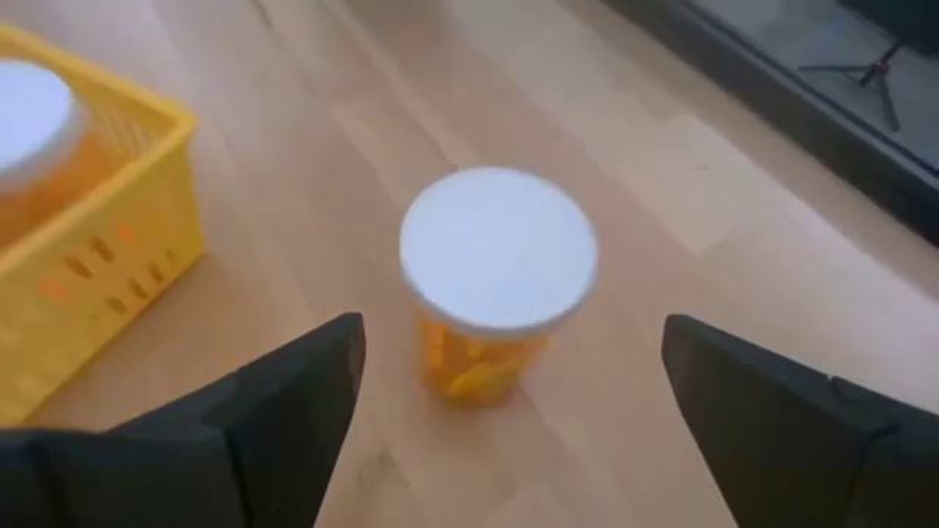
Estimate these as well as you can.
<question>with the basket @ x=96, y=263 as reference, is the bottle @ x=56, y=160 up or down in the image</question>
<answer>Up</answer>
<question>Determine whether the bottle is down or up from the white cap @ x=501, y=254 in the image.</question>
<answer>Up</answer>
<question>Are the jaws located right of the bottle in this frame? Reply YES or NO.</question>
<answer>YES</answer>
